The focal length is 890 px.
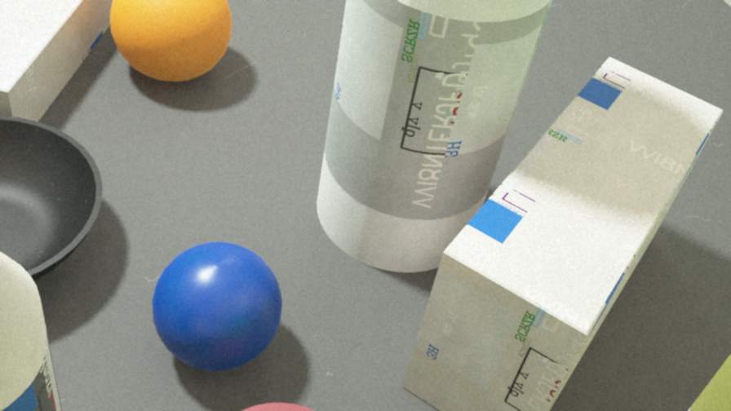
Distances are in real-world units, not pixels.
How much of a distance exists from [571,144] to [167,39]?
0.234m

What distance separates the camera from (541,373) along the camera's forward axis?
1.152ft

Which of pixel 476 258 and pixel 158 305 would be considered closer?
pixel 476 258

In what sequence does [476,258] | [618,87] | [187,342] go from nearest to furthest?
1. [476,258]
2. [187,342]
3. [618,87]

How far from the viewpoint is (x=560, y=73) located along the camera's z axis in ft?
1.981

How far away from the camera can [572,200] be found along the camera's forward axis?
14.72 inches

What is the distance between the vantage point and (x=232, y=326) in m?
0.368

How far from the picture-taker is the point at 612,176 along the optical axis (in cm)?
38.8

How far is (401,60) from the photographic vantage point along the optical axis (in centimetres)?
37.0

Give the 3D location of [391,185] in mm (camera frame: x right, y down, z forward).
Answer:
(12, -9, 418)

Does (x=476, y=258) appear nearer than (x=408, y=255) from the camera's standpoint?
Yes

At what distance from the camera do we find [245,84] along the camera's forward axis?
548mm

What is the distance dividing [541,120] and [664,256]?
0.121 meters

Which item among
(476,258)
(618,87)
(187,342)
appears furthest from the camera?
(618,87)

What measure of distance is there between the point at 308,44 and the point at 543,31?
174 mm

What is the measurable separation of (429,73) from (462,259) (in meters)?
0.081

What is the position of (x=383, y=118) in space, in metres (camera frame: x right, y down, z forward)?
(0.008, -0.039, 0.394)

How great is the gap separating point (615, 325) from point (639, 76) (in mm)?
127

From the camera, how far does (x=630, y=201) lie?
0.379 m

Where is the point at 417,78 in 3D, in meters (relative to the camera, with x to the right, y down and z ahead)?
(0.022, -0.053, 0.373)

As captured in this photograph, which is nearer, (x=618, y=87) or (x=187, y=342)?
(x=187, y=342)

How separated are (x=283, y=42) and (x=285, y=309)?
0.219 meters

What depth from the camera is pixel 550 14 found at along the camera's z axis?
2.148 ft
